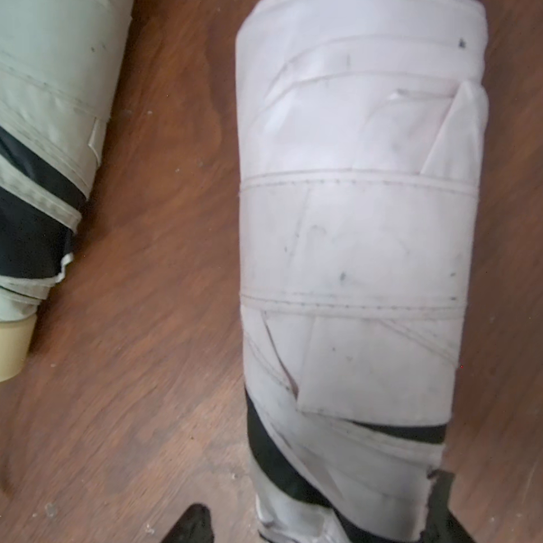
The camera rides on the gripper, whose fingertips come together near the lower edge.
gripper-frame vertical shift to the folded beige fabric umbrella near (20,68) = 9.8 cm up
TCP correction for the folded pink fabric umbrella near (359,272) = 0.7 cm right, 5.8 cm up
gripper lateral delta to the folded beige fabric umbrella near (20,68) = 8.5 cm left
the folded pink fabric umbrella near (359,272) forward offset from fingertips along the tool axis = 1.7 cm
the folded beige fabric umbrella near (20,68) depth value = 10.4 cm
